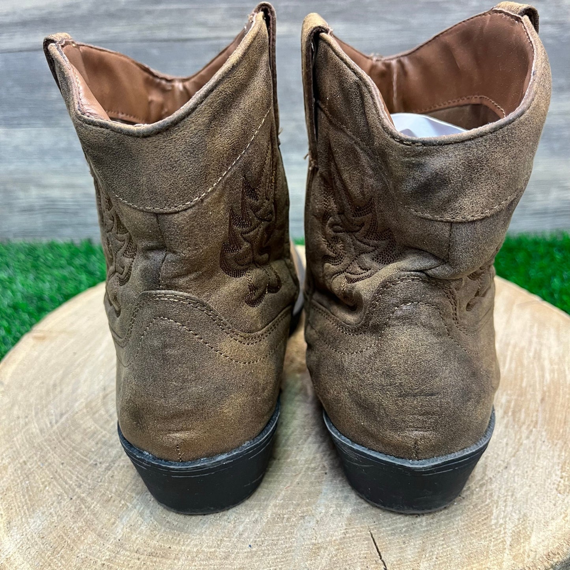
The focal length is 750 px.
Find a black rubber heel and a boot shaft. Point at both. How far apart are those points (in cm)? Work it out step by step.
Black rubber heel: pixel (406, 473), depth ≈ 35.2 cm
Boot shaft: pixel (188, 235), depth ≈ 32.6 cm
Offset in the image plane ≈ 14.8 cm
Depth offset = 35.2 − 32.6 = 2.6 cm
Total distance = √(offset in the image plane² + depth offset²) = √(14.8² + 2.6²) = 15.0 cm
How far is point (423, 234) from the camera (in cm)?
33.0
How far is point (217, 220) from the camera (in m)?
0.335
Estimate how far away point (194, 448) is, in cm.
35.0
